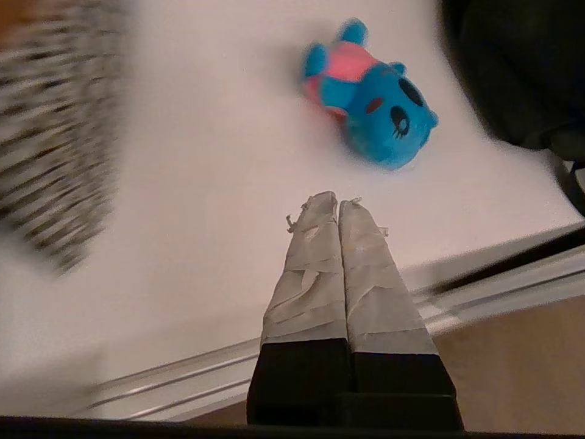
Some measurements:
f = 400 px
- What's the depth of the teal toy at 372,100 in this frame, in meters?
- 0.403 metres
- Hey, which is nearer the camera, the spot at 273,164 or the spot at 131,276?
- the spot at 131,276
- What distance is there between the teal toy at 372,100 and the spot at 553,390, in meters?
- 1.023 metres
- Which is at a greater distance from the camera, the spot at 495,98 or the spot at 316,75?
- the spot at 495,98
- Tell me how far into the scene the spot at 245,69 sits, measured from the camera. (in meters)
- 0.472 metres
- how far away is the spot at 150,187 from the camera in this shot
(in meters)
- 0.379 metres
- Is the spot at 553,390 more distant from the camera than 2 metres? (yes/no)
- no
